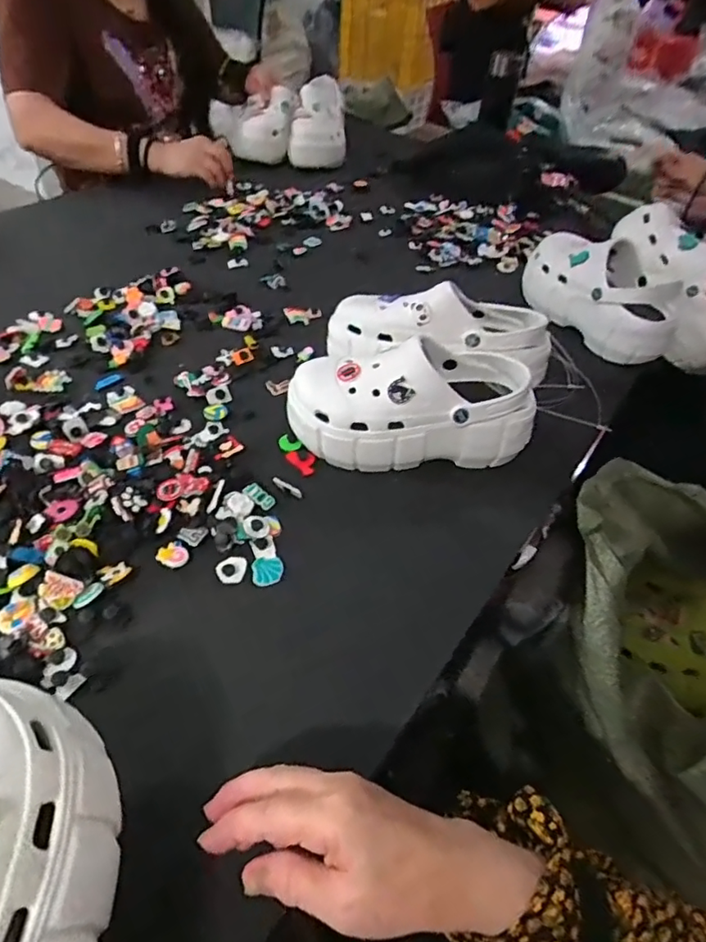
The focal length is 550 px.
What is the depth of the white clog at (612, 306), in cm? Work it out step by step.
Edges: (536, 246), (669, 343)
True size ~ 23.2 cm
Size in the image = sqrt((669 - 536)**2 + (343 - 246)**2) = 165 px
Distance = focal length * true size / size in the image = 550 * 23.2 / 165 = 77.3 cm
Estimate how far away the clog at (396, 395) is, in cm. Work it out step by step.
Edges: (286, 411), (536, 403)
True size ~ 25.6 cm
Size in the image = sqrt((536 - 286)**2 + (411 - 403)**2) = 250 px
Distance = focal length * true size / size in the image = 550 * 25.6 / 250 = 56.3 cm
